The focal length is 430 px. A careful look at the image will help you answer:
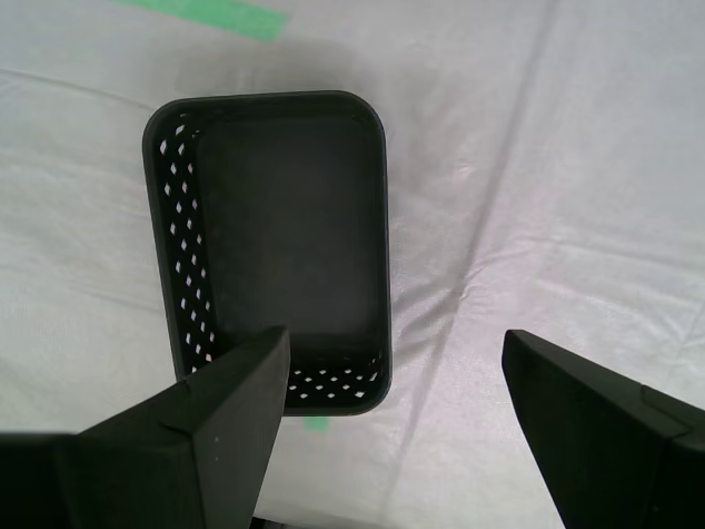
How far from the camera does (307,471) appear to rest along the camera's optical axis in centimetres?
35.2

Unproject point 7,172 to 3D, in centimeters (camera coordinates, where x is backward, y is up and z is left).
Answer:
(-30.9, 6.6, 24.7)

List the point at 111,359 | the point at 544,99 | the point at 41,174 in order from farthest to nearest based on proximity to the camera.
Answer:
the point at 111,359 → the point at 41,174 → the point at 544,99

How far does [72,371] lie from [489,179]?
13.88 inches

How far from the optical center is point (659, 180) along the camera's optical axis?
280 mm

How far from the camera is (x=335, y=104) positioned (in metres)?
0.247

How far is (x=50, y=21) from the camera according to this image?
0.283 metres

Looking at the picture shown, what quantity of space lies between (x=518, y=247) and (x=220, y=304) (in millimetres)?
219

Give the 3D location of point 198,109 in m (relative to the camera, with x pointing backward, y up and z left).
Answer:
(-0.249, 0.089, 0.089)

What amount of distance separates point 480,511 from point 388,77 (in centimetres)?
34.4

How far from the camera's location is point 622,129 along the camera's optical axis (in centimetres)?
27.4

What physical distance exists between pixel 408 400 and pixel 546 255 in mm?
148

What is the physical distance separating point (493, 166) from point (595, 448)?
0.242 meters

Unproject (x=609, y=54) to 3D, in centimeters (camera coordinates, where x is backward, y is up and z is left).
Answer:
(-26.4, 13.1, -16.1)

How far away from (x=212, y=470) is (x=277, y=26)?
0.282m

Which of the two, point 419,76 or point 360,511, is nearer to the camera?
point 419,76

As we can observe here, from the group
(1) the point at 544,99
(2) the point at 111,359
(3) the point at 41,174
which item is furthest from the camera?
(2) the point at 111,359

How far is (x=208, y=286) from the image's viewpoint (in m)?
0.312

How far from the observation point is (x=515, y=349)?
98 millimetres

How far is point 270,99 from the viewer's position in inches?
9.29

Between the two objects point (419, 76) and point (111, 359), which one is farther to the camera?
point (111, 359)

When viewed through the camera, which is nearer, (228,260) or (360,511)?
(228,260)

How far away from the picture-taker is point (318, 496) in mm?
357
